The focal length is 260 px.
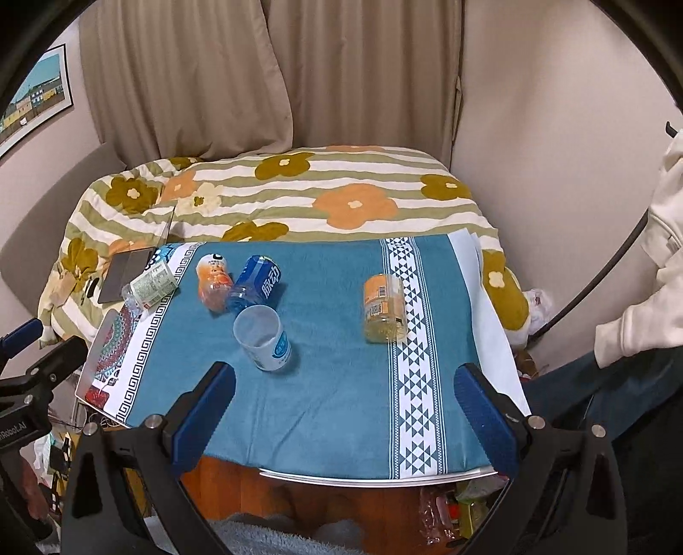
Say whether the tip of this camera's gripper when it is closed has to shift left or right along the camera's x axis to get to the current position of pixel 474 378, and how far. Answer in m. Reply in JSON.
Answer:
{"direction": "right", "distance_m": 0.051}

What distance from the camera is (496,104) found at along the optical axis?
30.30 inches

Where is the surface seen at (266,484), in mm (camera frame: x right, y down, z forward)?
(-293, 747, 777)

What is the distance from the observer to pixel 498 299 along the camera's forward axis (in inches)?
21.29

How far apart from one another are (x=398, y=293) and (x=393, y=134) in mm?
1360

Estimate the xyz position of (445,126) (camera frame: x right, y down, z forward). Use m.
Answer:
(0.590, -0.939, 1.202)

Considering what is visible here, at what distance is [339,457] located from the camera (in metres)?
0.266

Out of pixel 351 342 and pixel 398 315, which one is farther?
pixel 351 342

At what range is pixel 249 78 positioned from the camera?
951 mm

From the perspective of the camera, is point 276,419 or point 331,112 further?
point 331,112

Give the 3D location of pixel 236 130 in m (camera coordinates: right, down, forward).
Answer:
(-0.609, -0.914, 1.207)

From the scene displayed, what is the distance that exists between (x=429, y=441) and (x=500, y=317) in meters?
0.394

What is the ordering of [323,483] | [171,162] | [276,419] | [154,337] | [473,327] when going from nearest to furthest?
[323,483]
[276,419]
[473,327]
[154,337]
[171,162]

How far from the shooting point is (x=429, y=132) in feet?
4.258

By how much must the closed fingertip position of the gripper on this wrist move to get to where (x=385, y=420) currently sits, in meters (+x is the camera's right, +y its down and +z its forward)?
(0.052, 0.125, 0.166)

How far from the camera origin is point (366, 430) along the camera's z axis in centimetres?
28.8

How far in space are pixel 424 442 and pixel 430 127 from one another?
158.2 cm

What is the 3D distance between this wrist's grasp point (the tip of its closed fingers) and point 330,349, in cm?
23.7

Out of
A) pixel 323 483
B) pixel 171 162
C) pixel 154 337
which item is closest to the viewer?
pixel 323 483

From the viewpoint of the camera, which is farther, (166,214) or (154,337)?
(166,214)

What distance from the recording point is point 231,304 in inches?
14.45

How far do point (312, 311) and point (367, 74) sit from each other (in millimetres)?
1353

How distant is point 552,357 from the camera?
25.53 inches

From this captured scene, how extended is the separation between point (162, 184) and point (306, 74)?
0.986m

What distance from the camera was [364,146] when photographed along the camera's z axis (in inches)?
49.06

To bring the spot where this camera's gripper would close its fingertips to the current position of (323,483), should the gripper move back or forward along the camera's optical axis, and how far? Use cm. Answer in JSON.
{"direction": "forward", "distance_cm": 11.0}

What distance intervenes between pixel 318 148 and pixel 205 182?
0.606m
